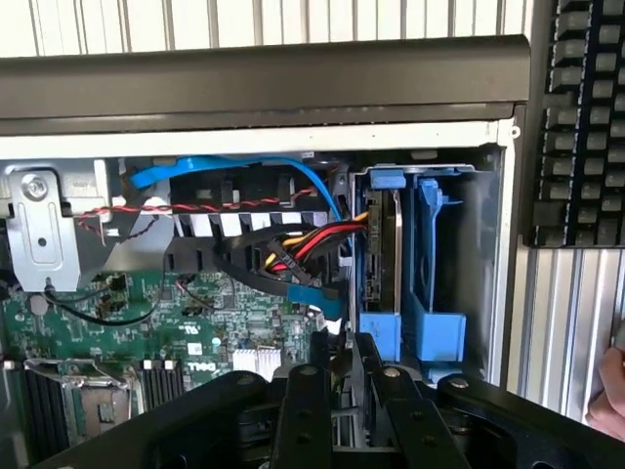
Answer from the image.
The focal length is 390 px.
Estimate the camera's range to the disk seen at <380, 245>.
Roughly 19.9 centimeters
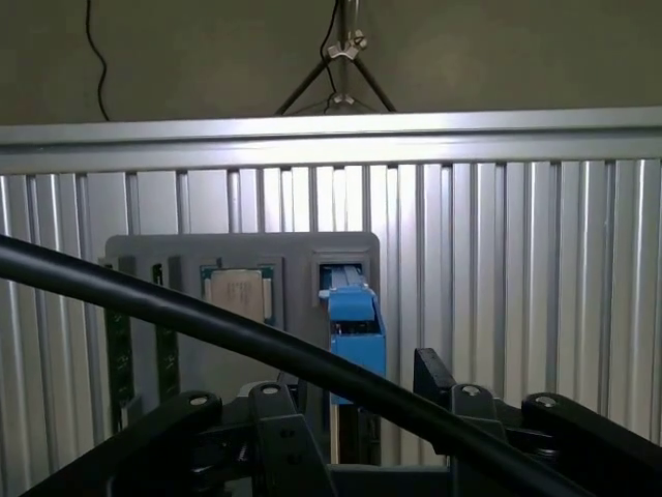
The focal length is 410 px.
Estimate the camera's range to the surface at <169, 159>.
Roughly 30.7 centimeters
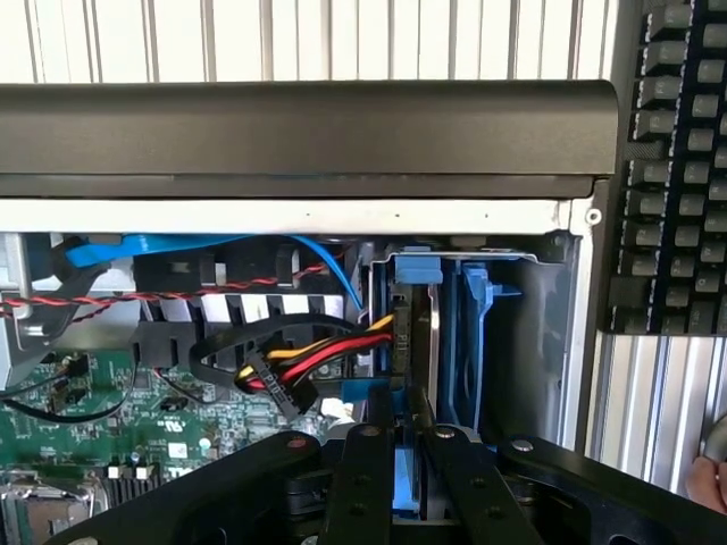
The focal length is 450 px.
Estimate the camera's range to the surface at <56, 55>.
Roughly 30.4 centimeters
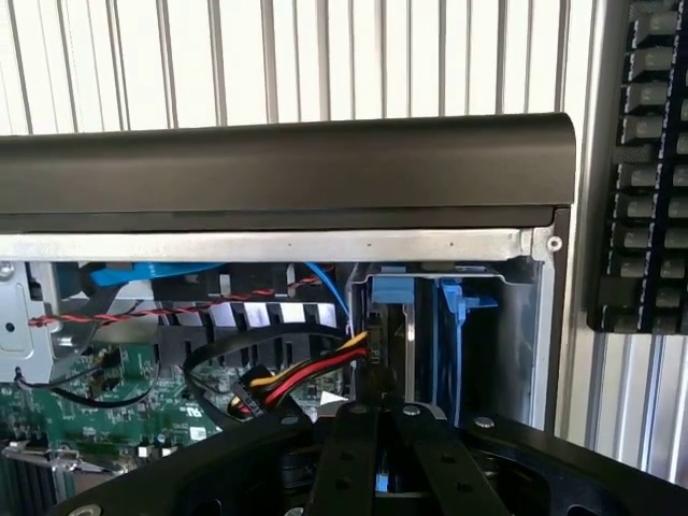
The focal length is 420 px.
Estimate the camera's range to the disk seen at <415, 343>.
Roughly 17.9 centimeters
